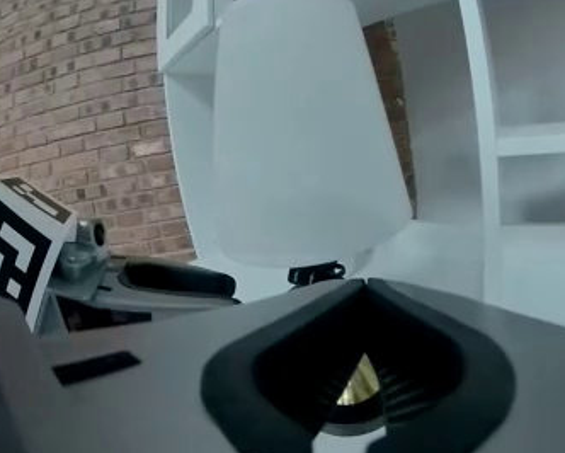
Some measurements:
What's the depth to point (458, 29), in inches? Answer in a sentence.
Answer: The estimated depth of point (458, 29) from the camera is 19.1 in.
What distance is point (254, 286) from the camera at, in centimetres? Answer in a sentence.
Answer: From the lens, point (254, 286) is about 55.9 cm away.
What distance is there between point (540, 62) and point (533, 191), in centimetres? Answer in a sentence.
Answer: Measured point to point, point (540, 62) and point (533, 191) are 31.7 cm apart.
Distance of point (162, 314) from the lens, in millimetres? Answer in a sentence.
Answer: The estimated depth of point (162, 314) from the camera is 168 mm.
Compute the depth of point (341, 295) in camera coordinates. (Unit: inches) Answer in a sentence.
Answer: The range from the camera to point (341, 295) is 3.9 in.
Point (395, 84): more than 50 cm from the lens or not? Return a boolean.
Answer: True
